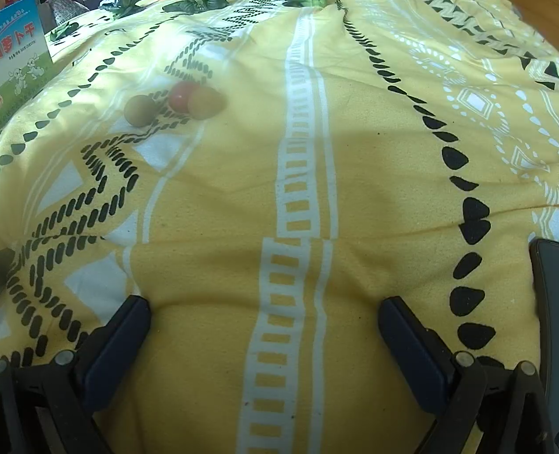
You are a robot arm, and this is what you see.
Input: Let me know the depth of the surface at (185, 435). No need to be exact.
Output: approx. 6 centimetres
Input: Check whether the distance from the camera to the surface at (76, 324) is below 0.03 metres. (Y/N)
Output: N
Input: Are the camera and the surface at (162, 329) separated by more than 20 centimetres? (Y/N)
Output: N
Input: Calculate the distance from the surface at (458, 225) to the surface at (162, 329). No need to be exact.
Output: approx. 13 centimetres
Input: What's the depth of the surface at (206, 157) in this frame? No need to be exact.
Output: approx. 14 centimetres
